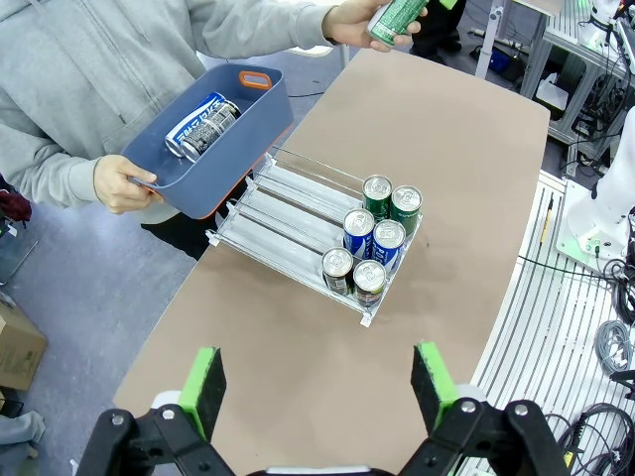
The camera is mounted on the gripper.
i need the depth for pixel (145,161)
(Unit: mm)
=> 566 mm.
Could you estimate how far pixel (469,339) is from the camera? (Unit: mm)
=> 611 mm.
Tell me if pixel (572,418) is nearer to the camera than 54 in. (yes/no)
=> Yes.
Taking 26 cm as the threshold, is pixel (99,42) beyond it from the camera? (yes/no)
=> Yes.
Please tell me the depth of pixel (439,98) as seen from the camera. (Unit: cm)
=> 86.5 cm.
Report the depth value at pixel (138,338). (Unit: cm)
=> 158.1 cm.
